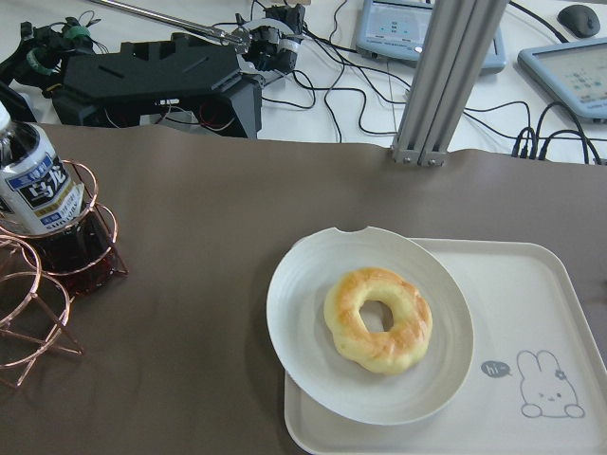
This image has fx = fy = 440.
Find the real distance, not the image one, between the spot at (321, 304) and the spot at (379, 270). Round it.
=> 7cm
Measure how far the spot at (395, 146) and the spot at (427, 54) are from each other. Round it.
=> 13cm
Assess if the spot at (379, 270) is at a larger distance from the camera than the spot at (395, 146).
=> no
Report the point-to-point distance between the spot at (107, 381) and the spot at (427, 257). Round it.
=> 32cm
